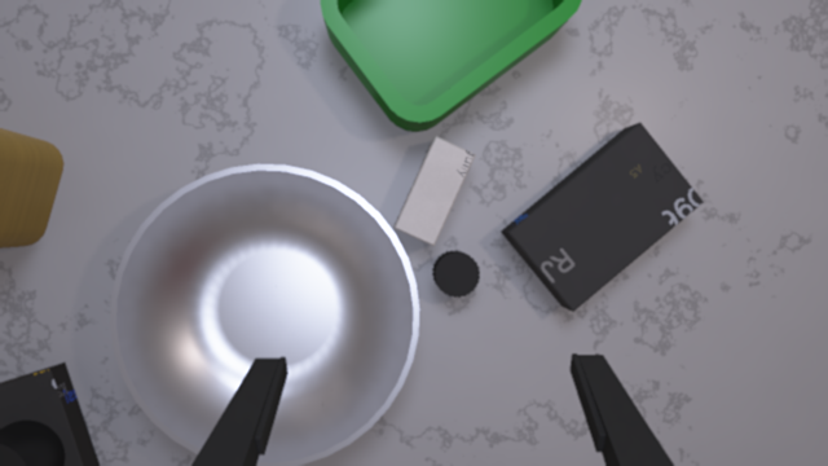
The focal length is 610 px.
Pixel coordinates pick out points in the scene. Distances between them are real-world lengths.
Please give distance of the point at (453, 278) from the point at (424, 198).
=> 45 millimetres
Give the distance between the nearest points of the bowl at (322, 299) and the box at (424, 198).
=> 8 millimetres
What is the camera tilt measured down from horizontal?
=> 87 degrees
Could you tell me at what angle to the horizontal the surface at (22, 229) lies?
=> 90 degrees
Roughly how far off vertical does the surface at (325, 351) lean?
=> 90 degrees
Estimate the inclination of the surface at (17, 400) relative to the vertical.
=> 90 degrees
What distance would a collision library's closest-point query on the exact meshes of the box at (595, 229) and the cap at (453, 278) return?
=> 22 millimetres
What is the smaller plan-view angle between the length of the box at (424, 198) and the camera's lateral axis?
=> 66 degrees
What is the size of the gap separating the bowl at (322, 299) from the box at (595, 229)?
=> 55 millimetres
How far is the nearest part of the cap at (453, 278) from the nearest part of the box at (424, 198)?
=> 8 millimetres
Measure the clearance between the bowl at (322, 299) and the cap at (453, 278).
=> 18 millimetres
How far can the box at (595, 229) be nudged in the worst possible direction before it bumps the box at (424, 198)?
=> 32 millimetres
